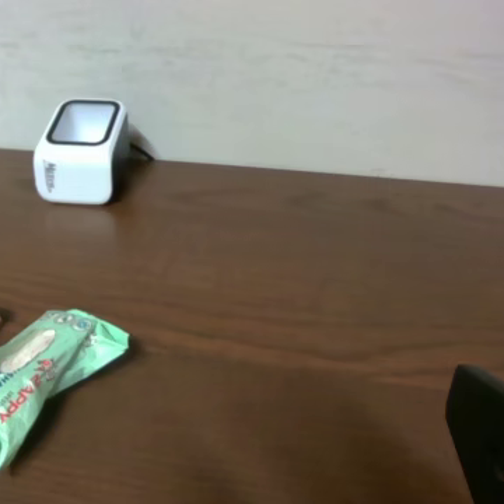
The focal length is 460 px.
Q: What depth would a depth sensor at the camera report for the mint-green packet near (69,343)? Use meters.
A: Looking through the camera, the mint-green packet near (69,343) is about 0.292 metres away.
Q: Left or right of the claw is the mint-green packet near (69,343)?
A: Aligning the TCP with the mint-green packet near (69,343) requires a shift to the left.
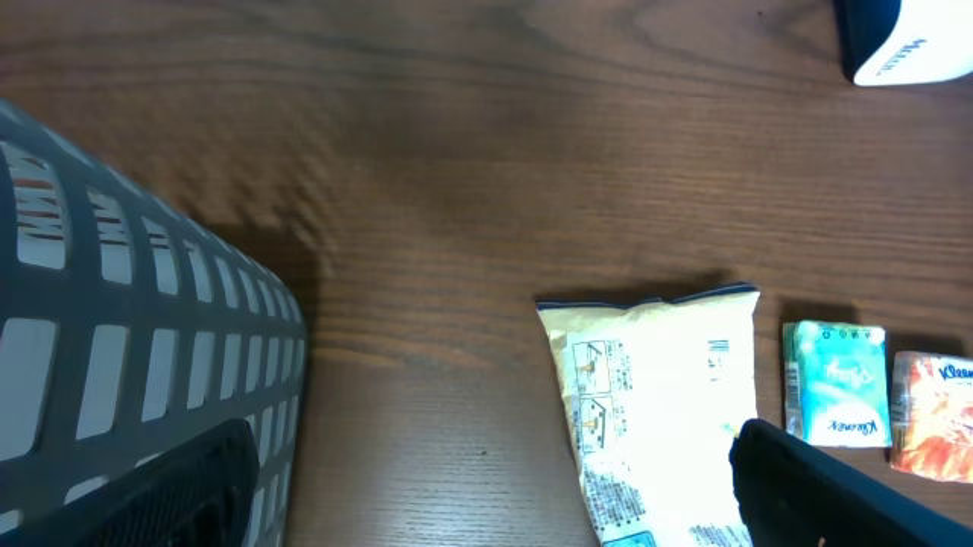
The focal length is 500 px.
Q: What depth would a depth sensor at the camera report for the teal packet? Use meters.
A: Looking through the camera, the teal packet is about 0.291 metres away.
Q: Left or right of the claw is the teal packet?
A: Aligning the TCP with the teal packet requires a shift to the right.
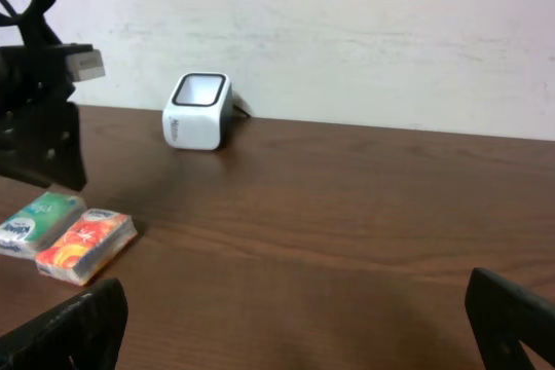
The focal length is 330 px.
Q: What depth would a depth sensor at the camera report for the mint-green packet? Use meters.
A: Looking through the camera, the mint-green packet is about 0.311 metres away.
Q: Left or right of the claw is the mint-green packet?
A: Aligning the TCP with the mint-green packet requires a shift to the left.
